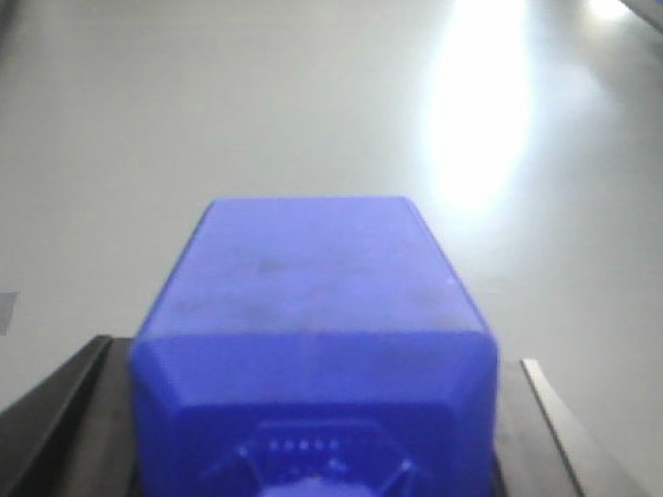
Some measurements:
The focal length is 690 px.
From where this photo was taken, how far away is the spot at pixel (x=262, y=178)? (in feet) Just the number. 6.4
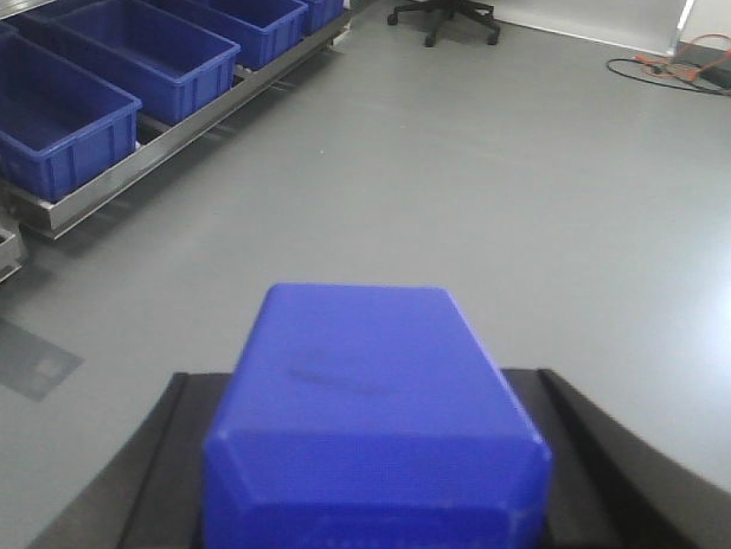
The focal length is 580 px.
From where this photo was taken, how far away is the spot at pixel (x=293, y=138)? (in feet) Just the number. 7.3
